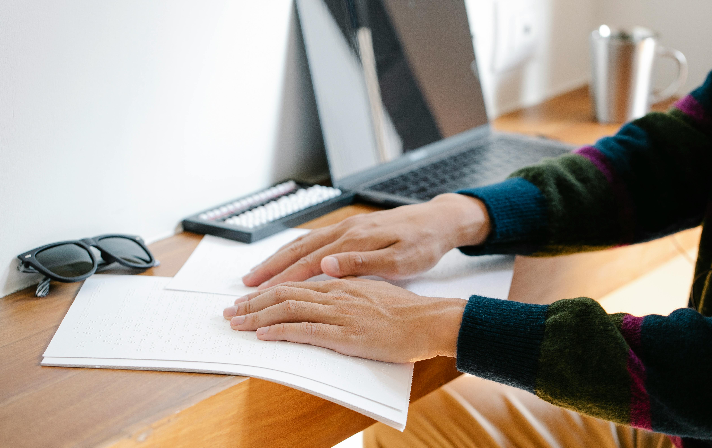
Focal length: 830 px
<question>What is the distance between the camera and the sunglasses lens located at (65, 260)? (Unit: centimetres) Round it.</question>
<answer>74 centimetres</answer>
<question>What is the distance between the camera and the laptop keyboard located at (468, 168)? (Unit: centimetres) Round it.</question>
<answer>100 centimetres</answer>
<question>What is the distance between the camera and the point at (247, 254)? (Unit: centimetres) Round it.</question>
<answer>80 centimetres</answer>
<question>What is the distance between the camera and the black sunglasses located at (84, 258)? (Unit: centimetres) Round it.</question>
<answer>74 centimetres</answer>
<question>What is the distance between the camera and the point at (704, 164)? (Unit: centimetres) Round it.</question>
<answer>84 centimetres</answer>
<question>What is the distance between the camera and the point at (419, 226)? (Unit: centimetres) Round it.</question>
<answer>76 centimetres</answer>
